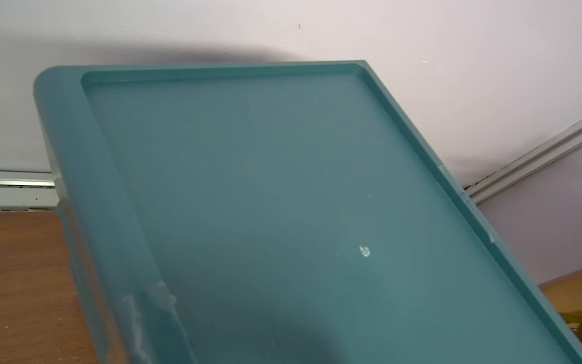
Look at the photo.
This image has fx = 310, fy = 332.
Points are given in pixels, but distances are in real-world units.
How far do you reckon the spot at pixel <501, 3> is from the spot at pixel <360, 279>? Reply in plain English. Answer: The real-world distance between the spot at pixel <501, 3> and the spot at pixel <360, 279> is approximately 313 mm.
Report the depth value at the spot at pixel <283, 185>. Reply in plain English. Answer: Measured from the camera, the spot at pixel <283, 185> is 130 mm away.
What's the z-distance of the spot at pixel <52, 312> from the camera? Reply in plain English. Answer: Judging by eye, the spot at pixel <52, 312> is 231 mm from the camera.
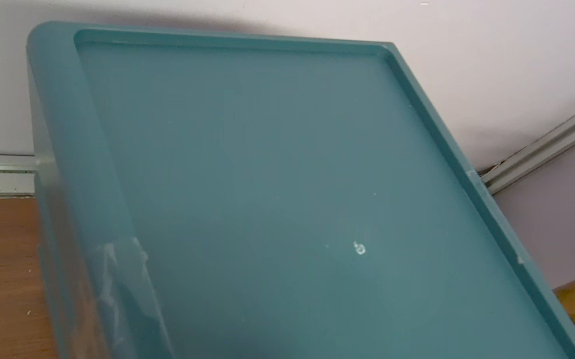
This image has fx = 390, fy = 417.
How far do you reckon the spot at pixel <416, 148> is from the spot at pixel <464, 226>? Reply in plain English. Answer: The real-world distance between the spot at pixel <416, 148> and the spot at pixel <464, 226> is approximately 42 mm.
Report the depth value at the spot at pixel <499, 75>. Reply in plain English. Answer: Measured from the camera, the spot at pixel <499, 75> is 474 mm away.
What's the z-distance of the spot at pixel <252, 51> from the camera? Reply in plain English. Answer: Judging by eye, the spot at pixel <252, 51> is 207 mm from the camera.
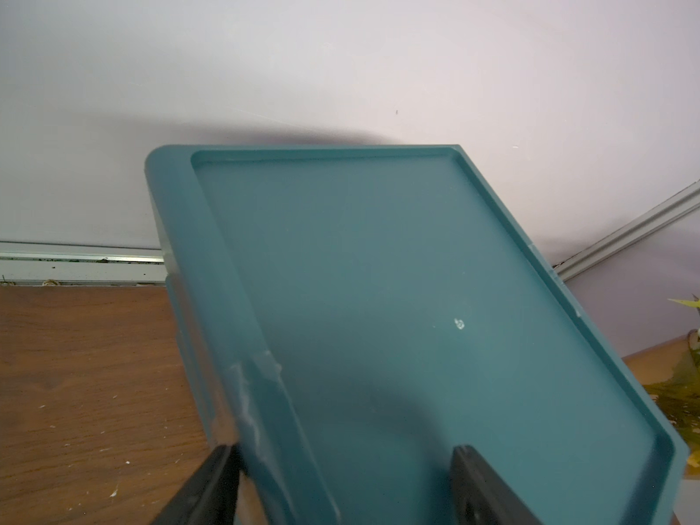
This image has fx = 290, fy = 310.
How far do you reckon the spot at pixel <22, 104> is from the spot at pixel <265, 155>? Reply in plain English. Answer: The real-world distance between the spot at pixel <22, 104> and the spot at pixel <265, 155> is approximately 185 mm.
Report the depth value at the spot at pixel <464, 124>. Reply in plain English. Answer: Measured from the camera, the spot at pixel <464, 124> is 287 mm away.
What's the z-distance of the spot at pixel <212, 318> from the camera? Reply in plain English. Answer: Judging by eye, the spot at pixel <212, 318> is 83 mm from the camera.
